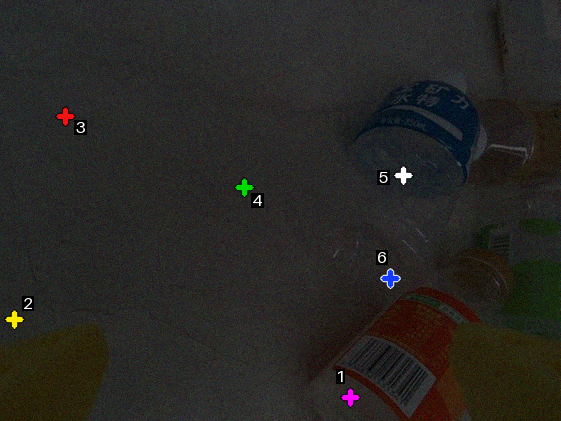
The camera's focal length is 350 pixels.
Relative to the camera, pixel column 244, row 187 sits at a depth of 18.7cm.
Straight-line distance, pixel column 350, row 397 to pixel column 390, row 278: 6.0cm.
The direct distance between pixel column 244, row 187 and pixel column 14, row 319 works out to 11.4cm.
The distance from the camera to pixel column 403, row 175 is 17.6cm.
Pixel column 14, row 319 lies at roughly 12.9cm from the camera.
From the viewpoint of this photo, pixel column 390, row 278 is 17.3cm away.
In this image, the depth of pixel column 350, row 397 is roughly 14.0cm.
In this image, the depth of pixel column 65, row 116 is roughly 15.1cm.
